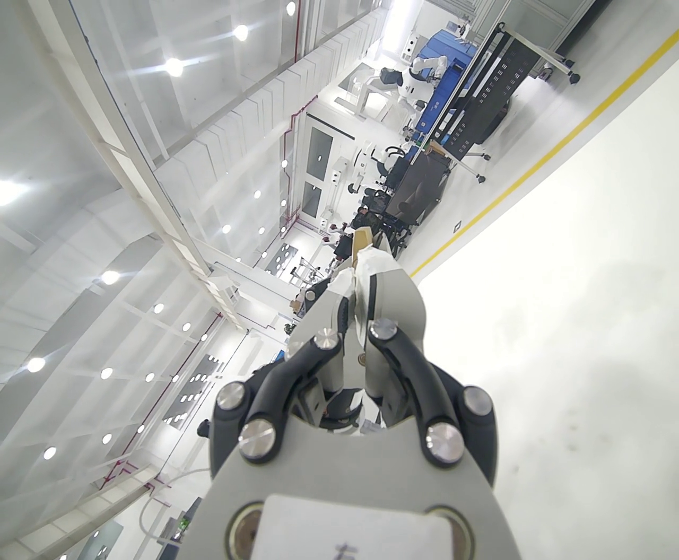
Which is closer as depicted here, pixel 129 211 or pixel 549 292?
pixel 549 292

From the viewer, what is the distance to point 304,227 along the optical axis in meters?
8.097

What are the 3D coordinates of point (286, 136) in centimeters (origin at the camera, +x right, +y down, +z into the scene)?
(-111.6, -293.9, 599.7)

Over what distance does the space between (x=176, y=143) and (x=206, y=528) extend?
471.6cm

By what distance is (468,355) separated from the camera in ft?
1.308

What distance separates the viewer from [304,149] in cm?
669.6

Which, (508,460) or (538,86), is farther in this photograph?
(538,86)

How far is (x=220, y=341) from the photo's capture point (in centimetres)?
729.2

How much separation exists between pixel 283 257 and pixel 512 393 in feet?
25.030

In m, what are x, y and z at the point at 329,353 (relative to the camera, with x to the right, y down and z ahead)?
(-0.002, 0.032, 0.090)

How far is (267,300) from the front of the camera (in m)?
5.205

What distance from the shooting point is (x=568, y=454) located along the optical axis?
0.198 m

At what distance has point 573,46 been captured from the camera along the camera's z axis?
2.076m

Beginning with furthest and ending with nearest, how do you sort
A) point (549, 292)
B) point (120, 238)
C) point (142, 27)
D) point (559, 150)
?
1. point (120, 238)
2. point (142, 27)
3. point (559, 150)
4. point (549, 292)

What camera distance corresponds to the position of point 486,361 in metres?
0.353

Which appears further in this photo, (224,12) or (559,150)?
(224,12)

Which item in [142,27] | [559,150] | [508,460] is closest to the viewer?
[508,460]

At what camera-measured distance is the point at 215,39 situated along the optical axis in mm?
3780

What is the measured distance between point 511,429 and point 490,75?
2.892 meters

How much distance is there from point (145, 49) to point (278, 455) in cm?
450.4

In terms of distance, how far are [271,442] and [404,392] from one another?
43 millimetres

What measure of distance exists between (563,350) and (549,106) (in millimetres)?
2821

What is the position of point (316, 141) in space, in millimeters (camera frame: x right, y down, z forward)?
(-447, -3057, 6546)
